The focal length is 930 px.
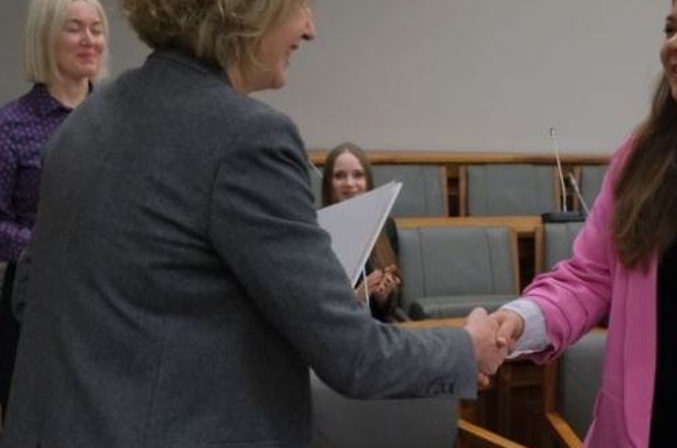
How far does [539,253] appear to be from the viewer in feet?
10.1

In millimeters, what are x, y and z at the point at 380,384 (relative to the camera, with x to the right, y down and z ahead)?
(43, 163, 941)

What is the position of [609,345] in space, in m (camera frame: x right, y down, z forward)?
(0.34, 0.15, 1.14)

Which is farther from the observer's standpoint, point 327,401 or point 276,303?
point 327,401

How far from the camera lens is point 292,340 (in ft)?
2.96

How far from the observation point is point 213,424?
0.91 m

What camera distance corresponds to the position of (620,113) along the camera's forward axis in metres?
4.86

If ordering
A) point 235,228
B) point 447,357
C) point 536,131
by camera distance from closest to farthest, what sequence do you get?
point 235,228 → point 447,357 → point 536,131

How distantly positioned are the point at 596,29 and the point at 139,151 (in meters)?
4.34

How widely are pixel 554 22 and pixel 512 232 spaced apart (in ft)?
6.68

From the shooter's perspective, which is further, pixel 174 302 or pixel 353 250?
pixel 353 250

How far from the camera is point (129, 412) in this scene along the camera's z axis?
35.2 inches

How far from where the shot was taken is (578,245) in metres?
1.30

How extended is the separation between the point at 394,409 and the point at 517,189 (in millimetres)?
2757

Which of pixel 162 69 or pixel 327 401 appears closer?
pixel 162 69

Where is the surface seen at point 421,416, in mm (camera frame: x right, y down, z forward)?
(168, 388, 1867)

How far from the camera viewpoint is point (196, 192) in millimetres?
862

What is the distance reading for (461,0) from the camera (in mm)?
4865

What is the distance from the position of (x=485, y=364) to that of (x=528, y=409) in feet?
4.36

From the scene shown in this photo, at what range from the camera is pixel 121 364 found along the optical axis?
0.89 metres

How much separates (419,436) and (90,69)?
40.1 inches

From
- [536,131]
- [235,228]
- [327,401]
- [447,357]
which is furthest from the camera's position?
[536,131]

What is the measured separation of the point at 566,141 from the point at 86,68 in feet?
11.2
